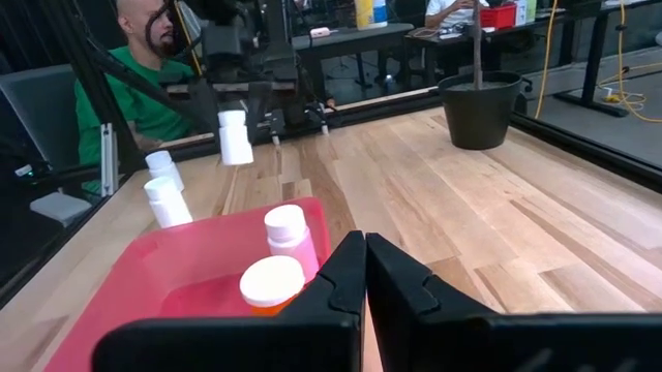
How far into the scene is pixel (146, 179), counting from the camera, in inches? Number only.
26.9
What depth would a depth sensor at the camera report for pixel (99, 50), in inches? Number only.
24.6
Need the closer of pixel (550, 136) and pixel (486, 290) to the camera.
pixel (486, 290)
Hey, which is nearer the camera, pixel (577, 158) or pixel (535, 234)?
pixel (535, 234)
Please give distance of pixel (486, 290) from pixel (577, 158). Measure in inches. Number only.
11.5
